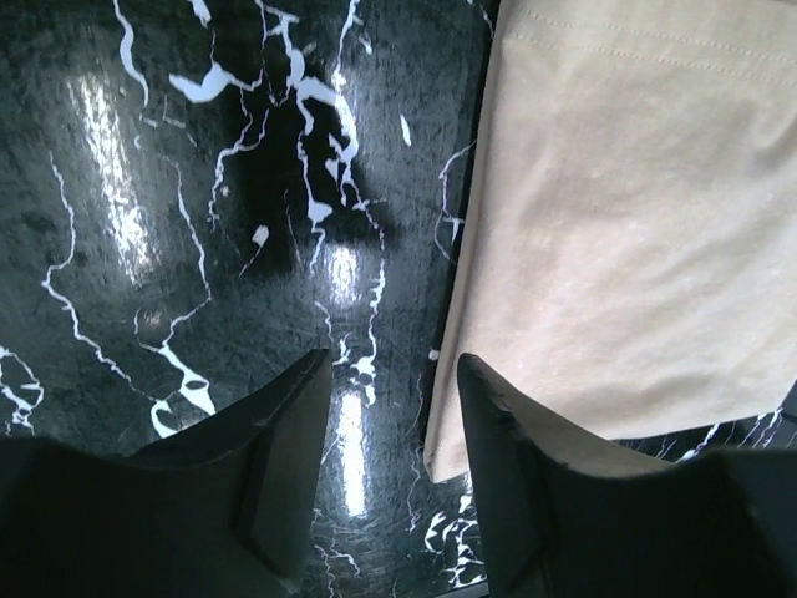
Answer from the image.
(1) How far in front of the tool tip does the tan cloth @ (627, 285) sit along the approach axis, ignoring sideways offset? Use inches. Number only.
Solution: 2.6
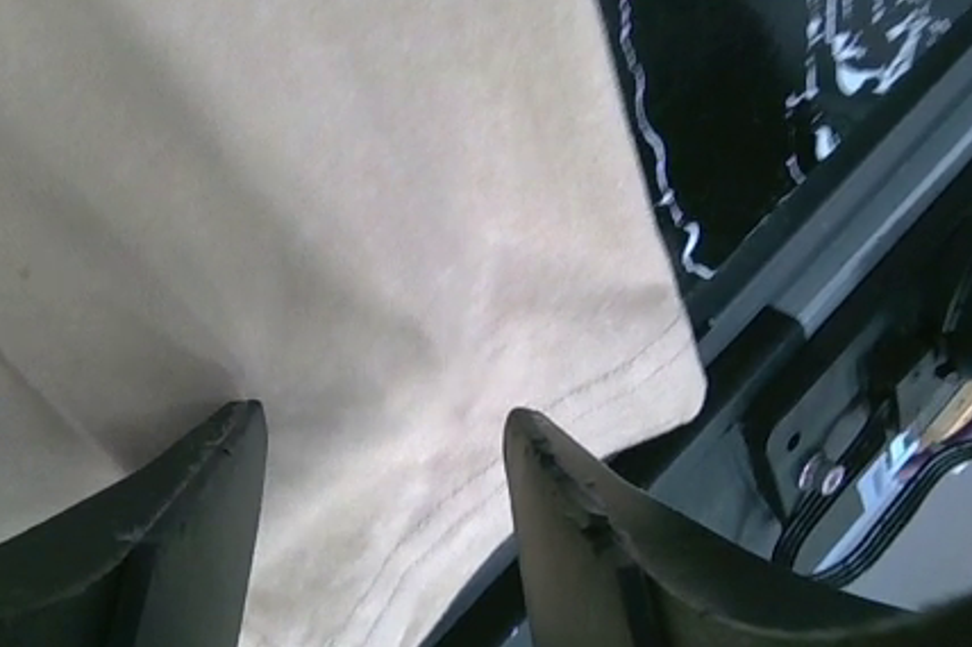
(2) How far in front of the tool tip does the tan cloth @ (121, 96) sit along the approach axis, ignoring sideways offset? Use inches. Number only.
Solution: 0.7
